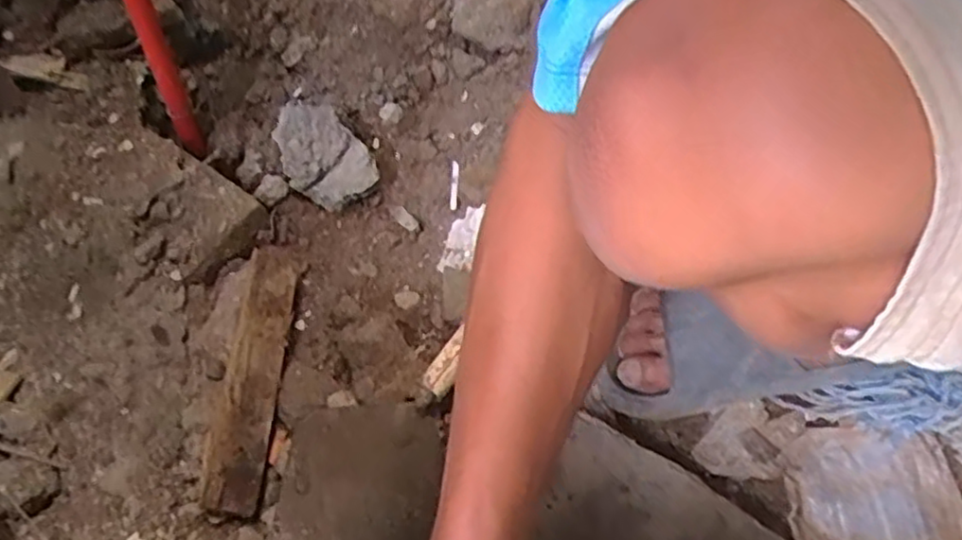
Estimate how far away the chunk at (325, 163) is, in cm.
71.5
